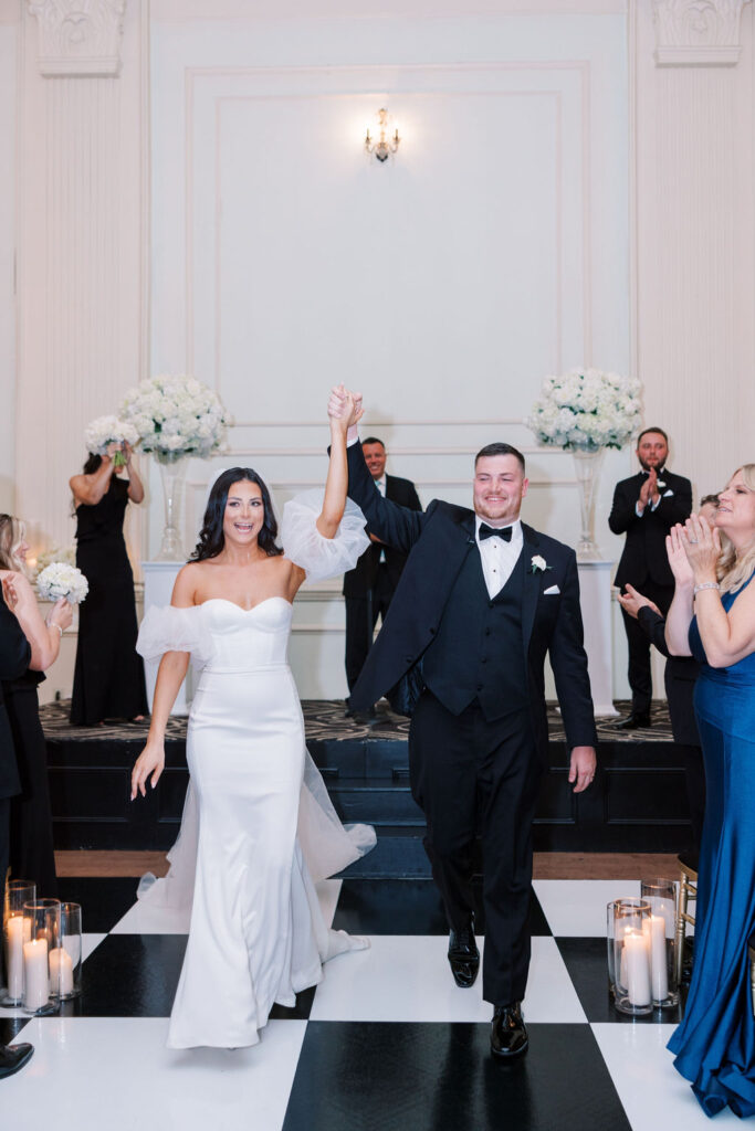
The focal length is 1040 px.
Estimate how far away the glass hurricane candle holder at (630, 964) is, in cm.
325.6
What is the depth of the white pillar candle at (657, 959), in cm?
328.3
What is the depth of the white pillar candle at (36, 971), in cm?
325.6
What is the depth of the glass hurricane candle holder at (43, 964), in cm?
327.0
